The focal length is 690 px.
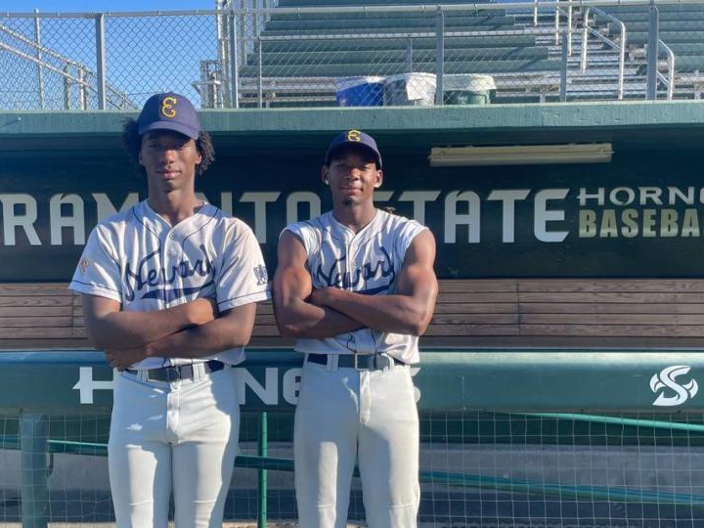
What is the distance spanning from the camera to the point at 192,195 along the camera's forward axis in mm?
2311

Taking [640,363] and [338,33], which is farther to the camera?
[338,33]

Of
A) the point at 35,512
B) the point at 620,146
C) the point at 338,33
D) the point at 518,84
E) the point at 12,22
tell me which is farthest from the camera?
the point at 338,33

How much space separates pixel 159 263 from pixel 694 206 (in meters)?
3.45

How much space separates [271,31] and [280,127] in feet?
21.1

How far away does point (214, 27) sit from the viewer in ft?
17.4

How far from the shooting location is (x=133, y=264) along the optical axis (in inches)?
86.2

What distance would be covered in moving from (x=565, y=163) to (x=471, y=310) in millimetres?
1061

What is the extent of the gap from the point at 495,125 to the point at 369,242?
138 cm

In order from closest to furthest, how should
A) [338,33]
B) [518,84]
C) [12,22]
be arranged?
[12,22] < [518,84] < [338,33]

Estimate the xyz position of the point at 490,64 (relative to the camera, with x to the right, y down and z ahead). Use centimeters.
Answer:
(169, -246, 858)

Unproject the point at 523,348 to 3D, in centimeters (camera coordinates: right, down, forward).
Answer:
(104, 51, 425)

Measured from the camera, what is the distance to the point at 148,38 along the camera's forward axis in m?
5.14

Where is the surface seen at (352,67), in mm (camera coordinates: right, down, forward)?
(2, -2377, 8379)

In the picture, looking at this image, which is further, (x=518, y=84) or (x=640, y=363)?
(x=518, y=84)

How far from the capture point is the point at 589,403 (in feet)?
8.17

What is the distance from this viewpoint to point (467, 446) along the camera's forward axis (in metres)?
4.64

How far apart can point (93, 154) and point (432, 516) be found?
298 centimetres

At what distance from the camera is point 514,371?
2.49 m

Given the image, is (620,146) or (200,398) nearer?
(200,398)

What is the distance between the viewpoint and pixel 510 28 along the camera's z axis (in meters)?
9.73

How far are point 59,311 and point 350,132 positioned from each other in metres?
2.92

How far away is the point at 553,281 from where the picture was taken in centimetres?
440
